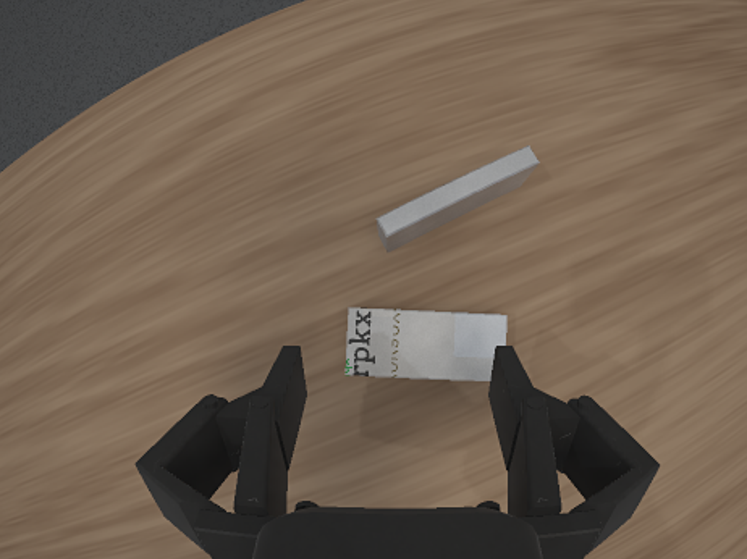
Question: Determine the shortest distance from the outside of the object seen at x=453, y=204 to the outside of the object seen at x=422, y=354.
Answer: 2.9 cm

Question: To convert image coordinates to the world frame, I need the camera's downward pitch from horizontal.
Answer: 82°

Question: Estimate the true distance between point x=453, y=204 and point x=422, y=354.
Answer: 6.9 cm

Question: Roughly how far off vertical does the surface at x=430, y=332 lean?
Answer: 90°

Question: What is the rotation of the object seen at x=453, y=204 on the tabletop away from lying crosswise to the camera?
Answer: 28°

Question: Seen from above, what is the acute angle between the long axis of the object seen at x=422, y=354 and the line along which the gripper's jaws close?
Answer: 3°

